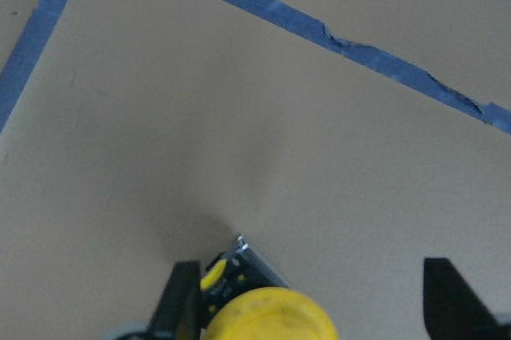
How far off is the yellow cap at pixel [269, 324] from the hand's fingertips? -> The gap is 2.3 cm.
